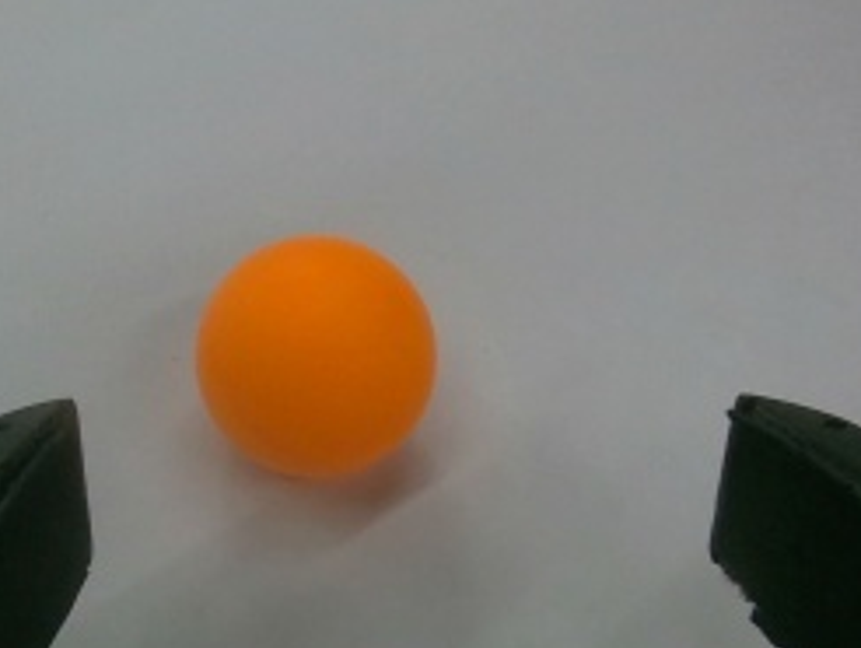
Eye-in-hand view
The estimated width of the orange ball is 3.8cm.
